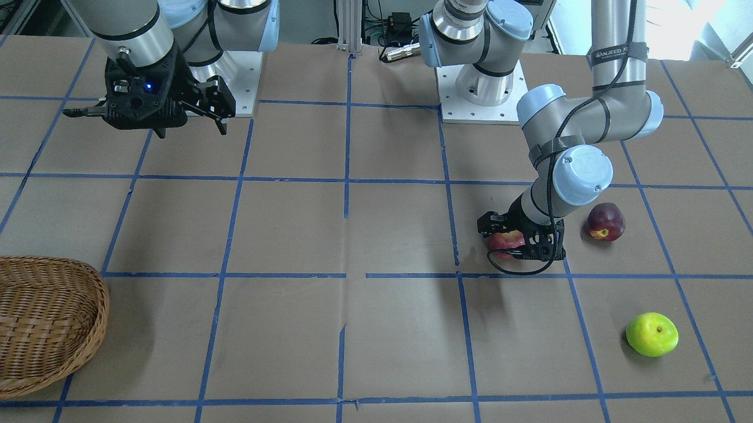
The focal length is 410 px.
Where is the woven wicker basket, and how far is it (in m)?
(53, 312), 0.770 m
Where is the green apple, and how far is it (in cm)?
(650, 334), 75.8 cm
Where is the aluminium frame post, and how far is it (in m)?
(349, 12), 1.090 m
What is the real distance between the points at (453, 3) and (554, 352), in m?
0.72
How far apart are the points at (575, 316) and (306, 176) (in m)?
0.66
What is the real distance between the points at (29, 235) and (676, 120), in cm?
160.0
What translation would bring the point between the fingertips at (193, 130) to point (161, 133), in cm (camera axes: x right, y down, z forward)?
-4.3, 0.6, -1.2
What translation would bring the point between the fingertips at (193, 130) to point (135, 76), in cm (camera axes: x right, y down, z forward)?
1.4, -2.5, -17.5
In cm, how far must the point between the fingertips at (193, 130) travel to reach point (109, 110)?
17.7
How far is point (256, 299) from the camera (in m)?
0.82
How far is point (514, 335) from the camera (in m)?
0.81
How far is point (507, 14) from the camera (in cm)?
92.7
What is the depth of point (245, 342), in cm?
77.6
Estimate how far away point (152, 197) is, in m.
0.93
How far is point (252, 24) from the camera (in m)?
0.91
